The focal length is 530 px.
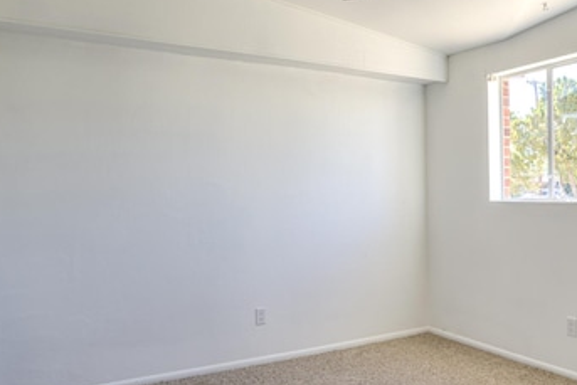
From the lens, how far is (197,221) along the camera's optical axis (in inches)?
153

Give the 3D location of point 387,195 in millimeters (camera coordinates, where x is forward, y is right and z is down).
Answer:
(4606, 886, 30)

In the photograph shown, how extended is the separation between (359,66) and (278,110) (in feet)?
2.38

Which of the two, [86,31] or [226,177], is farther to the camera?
[226,177]

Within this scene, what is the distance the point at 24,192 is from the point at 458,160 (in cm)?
319

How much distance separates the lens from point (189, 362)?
3.84 metres

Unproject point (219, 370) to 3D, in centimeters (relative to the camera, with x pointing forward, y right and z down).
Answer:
(389, -48, 128)

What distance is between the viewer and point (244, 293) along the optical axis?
403 cm

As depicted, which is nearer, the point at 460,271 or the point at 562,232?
the point at 562,232

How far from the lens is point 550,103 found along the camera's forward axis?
3.64 metres

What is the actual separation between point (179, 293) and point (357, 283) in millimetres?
1481

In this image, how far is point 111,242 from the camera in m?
3.65

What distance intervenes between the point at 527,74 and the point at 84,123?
3.14m

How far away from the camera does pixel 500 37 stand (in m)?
3.89

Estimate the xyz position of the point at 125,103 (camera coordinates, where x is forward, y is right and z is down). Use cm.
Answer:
(370, -107, -59)

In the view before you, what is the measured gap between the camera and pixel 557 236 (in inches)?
136

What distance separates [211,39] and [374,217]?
198cm

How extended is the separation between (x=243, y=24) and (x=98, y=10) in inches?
35.6

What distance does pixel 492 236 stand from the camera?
4.03m

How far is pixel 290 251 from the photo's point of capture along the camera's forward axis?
4190 millimetres

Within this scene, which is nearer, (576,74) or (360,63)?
(576,74)
